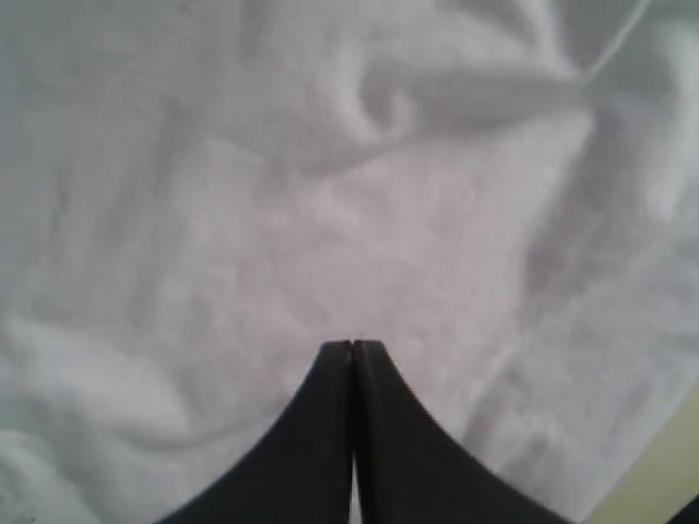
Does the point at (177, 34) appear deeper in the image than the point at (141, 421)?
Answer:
No
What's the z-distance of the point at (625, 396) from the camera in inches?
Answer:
8.8 inches
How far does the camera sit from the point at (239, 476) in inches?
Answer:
2.7 inches
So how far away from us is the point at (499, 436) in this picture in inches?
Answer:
8.7 inches
